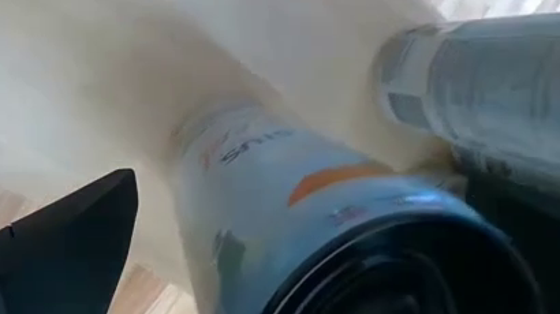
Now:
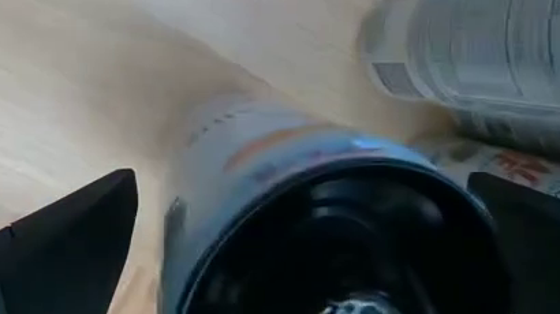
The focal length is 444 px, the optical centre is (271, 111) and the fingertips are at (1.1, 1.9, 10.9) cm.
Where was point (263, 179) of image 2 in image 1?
[337, 223]
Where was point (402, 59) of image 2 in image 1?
[419, 93]
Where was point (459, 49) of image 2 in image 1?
[483, 96]
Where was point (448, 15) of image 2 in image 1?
[474, 61]
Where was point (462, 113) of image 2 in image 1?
[463, 150]
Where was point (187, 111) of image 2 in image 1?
[197, 113]
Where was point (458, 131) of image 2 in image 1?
[456, 165]
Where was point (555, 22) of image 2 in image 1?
out of view
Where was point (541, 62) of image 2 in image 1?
out of view
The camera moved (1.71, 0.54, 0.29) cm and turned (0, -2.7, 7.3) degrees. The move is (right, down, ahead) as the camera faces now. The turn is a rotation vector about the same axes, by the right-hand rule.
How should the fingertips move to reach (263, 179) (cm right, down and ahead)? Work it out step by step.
Match in image 1: (337, 223)
Lens distortion: small
Without the rotation = (337, 223) rotated by (0, 2.7, -7.3) degrees = (372, 213)
Disparity in x = 372 − 263 = 109 px
Pixels from centre = 372 − 271 = 101 px
Depth = (focal length × move right − pixels from centre × move ahead) ÷ disparity = (444 × 1.71 − 101 × 0.29) ÷ 109 = (759.24 − 29.29) ÷ 109 = 729.95 ÷ 109 = 6.7 cm
Right of the camera = (x − centre x) × depth ÷ focal length = (263 − 271) × 6.7 ÷ 444 = -0.1 cm
Down from the camera = (y − centre y) × depth ÷ focal length = (179 − 111) × 6.7 ÷ 444 = 1.0 cm
From the fingertips = (right, down, depth) − fingertips = (-0.1, 1.0, 6.7) − (1.1, 1.9, 10.9) = (-1.2, -0.9, -4.2) cm
Would the fingertips close on that exact spot? no
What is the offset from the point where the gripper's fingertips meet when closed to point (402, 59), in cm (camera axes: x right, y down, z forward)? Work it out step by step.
Match in image 1: (419, 93)
Lens distortion: small
Without the rotation = (419, 93) rotated by (0, 2.7, -7.3) degrees = (439, 72)
Disparity in x = 439 − 402 = 37 px
Pixels from centre = 439 − 271 = 168 px
Depth = (focal length × move right − pixels from centre × move ahead) ÷ disparity = (444 × 1.71 − 168 × 0.29) ÷ 37 = (759.24 − 48.72) ÷ 37 = 710.52 ÷ 37 = 19.2 cm
Right of the camera = (x − centre x) × depth ÷ focal length = (402 − 271) × 19.2 ÷ 444 = 5.7 cm
Down from the camera = (y − centre y) × depth ÷ focal length = (59 − 111) × 19.2 ÷ 444 = -2.2 cm
From the fingertips = (right, down, depth) − fingertips = (5.7, -2.2, 19.2) − (1.1, 1.9, 10.9) = (4.6, -4.1, 8.3) cm
Would the fingertips close on that exact spot? no
